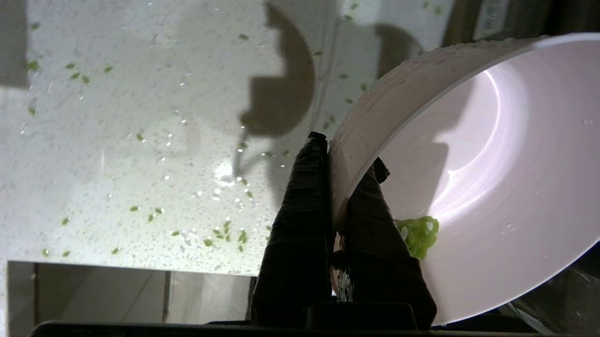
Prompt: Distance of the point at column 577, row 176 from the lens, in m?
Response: Approx. 0.137 metres

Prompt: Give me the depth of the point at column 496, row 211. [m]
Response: Approx. 0.162 metres

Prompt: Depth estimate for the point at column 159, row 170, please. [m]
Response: Approx. 0.314 metres

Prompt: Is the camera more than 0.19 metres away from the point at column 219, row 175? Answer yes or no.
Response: Yes

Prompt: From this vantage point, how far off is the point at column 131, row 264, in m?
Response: Approx. 0.333 metres

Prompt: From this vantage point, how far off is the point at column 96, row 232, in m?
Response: Approx. 0.318 metres

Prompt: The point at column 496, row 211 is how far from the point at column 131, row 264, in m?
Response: Approx. 0.348 metres

